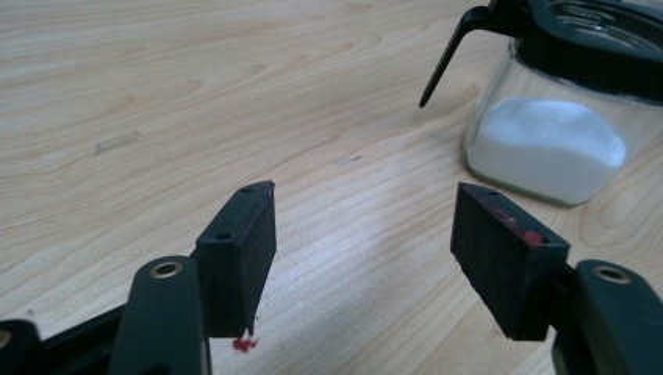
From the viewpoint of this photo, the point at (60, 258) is 13.6 centimeters away.
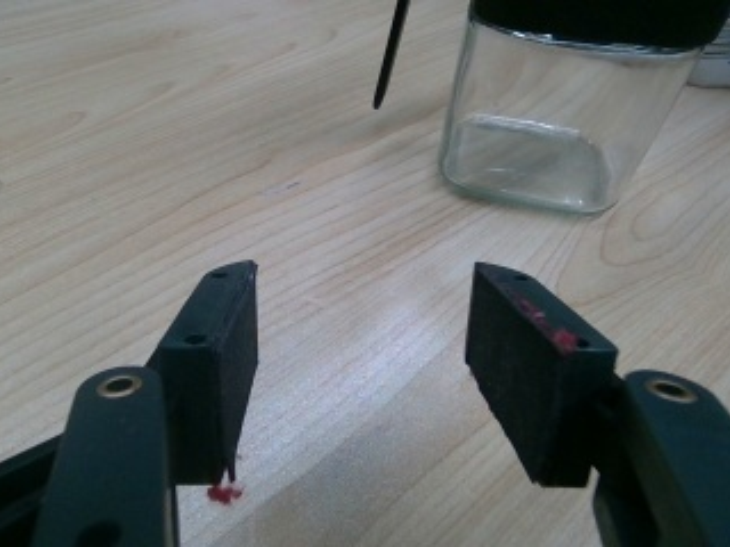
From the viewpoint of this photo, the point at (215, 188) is 20.2 centimeters away.
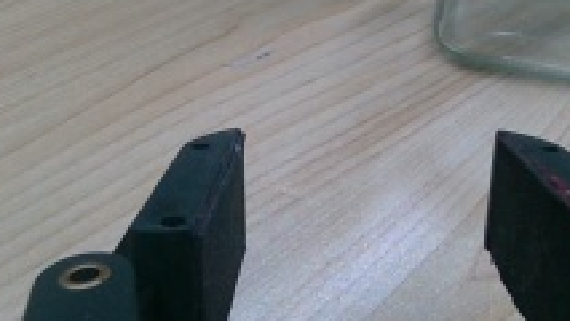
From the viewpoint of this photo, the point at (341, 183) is 16.8 centimeters away.
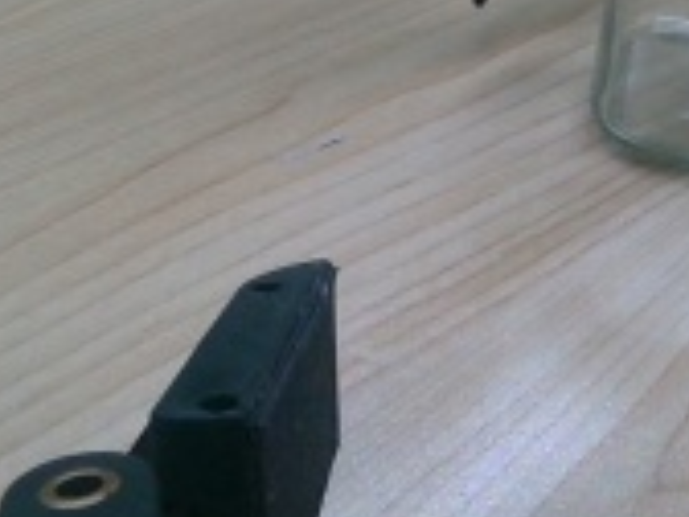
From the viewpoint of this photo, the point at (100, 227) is 19.0 centimeters away.
